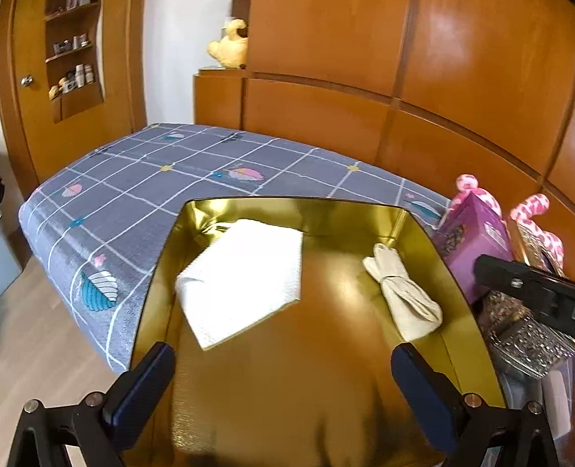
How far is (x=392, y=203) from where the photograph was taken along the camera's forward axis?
40.6 centimetres

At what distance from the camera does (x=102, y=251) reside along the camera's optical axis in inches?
10.44

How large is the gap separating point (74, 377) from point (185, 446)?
0.822m

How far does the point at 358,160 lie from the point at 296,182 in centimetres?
22.7

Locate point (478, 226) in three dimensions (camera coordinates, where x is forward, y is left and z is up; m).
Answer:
(0.205, -0.188, 0.014)

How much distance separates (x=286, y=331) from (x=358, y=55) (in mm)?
539

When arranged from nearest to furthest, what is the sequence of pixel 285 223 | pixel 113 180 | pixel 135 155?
pixel 285 223 < pixel 113 180 < pixel 135 155

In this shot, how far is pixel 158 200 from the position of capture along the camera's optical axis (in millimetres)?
362

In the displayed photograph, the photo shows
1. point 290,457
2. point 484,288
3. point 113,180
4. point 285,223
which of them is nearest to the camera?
point 290,457

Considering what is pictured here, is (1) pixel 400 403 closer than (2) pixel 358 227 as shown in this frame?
Yes

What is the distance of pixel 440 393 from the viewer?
61 mm

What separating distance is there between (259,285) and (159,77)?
173.2 cm

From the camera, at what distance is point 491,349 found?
17.6cm

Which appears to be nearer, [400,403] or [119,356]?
[400,403]

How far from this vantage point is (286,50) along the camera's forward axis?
50.4 centimetres

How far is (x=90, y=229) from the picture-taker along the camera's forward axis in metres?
0.296

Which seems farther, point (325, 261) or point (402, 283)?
point (325, 261)

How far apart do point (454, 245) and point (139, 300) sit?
0.333 m

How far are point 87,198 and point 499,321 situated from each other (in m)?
0.609

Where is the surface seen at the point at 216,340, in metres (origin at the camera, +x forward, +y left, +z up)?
(0.196, 0.060, -0.088)

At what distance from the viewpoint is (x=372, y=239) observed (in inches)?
12.59

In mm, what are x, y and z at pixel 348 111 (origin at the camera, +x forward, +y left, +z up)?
(522, -135, 274)

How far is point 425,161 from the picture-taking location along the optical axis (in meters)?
0.492
